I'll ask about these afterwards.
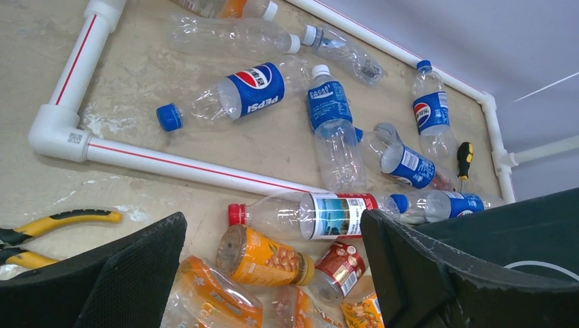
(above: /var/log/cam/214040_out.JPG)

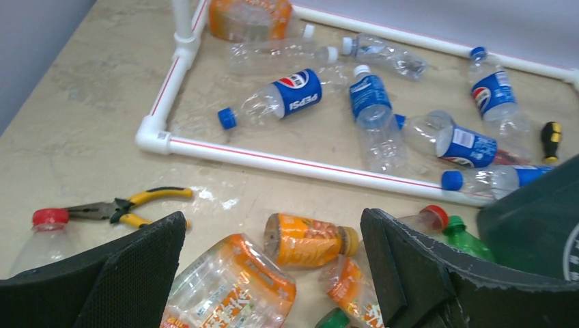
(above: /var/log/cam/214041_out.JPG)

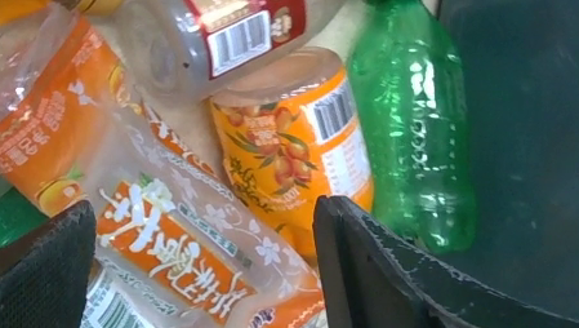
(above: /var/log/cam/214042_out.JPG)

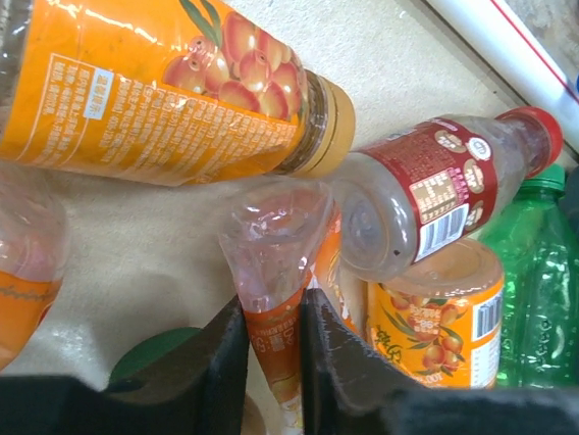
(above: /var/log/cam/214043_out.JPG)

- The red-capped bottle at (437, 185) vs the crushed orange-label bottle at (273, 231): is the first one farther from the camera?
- yep
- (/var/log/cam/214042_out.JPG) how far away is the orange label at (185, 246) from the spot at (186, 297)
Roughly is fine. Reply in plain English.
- Straight-line distance, the spot at (186, 297) to the orange label at (185, 246): 2 cm.
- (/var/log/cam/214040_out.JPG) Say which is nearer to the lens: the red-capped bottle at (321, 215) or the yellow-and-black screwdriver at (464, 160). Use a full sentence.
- Comparing the red-capped bottle at (321, 215) and the yellow-and-black screwdriver at (464, 160), the smaller distance from the camera belongs to the red-capped bottle.
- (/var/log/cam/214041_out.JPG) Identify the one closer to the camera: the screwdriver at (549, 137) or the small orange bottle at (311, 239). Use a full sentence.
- In the depth comparison of the screwdriver at (549, 137) and the small orange bottle at (311, 239), the closer one is the small orange bottle.
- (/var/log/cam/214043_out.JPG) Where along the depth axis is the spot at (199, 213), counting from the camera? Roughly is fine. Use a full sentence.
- The spot at (199, 213) sits 18 cm from the camera.
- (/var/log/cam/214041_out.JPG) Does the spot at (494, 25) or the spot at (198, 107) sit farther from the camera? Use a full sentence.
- Comparing how far the spot at (494, 25) and the spot at (198, 107) are from the camera, the farther is the spot at (494, 25).
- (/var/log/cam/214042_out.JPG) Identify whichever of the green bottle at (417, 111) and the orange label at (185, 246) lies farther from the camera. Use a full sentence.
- Of the green bottle at (417, 111) and the orange label at (185, 246), the one with the larger depth is the green bottle.
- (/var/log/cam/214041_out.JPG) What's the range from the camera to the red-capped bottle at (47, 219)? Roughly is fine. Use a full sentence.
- The red-capped bottle at (47, 219) sits 33 cm from the camera.
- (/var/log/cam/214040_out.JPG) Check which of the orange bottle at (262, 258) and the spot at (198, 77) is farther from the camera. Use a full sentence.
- Depth comparison of the orange bottle at (262, 258) and the spot at (198, 77): the farther is the spot at (198, 77).
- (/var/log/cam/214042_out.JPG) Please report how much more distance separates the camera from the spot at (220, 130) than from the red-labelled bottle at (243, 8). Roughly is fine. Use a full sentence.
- The front-to-back separation from the red-labelled bottle at (243, 8) back to the spot at (220, 130) is 4 cm.
